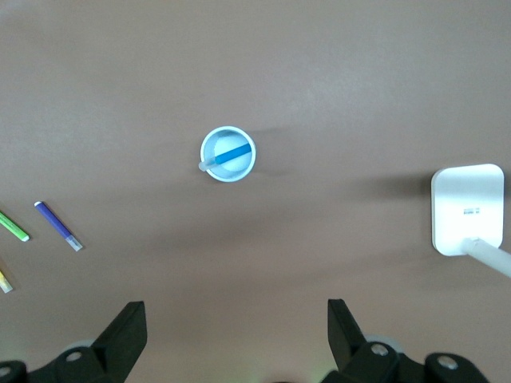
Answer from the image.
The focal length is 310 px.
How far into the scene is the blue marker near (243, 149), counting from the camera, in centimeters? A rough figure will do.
58 cm
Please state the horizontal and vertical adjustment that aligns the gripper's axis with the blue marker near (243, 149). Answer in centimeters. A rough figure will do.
Left: 1 cm, then up: 9 cm
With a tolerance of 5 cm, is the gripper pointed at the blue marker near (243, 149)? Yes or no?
No
